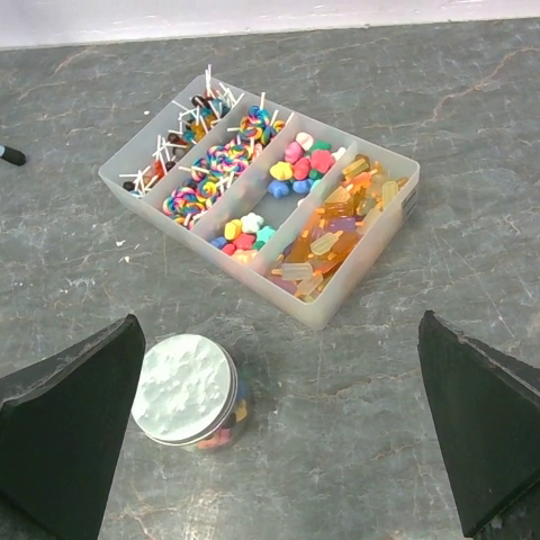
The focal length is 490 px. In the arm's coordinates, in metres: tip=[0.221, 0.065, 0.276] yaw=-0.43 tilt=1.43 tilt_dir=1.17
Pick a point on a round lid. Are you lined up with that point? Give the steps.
Round lid: at (182, 393)
Spot straight below the gripper: (350, 466)
Offset right in the image ≈ -0.115 m
Offset up in the image ≈ 0.045 m
Image right, in the arm's axes = (cos(yaw), sin(yaw)) = (cos(-0.43), sin(-0.43)) = (0.909, -0.417)
Image up, in the arm's axes = (-sin(yaw), cos(yaw)) = (0.417, 0.909)
Move = offset right × image right + offset up × image up = -0.115 × (0.909, -0.417) + 0.045 × (0.417, 0.909) = (-0.086, 0.089) m
Target = tip + move = (0.221, 0.065) + (-0.086, 0.089) = (0.135, 0.154) m
Length of the move = √((-0.086)² + 0.089²) = 0.124 m
Lined up (within 0.02 m)? 0.124 ≥ 0.02, so no
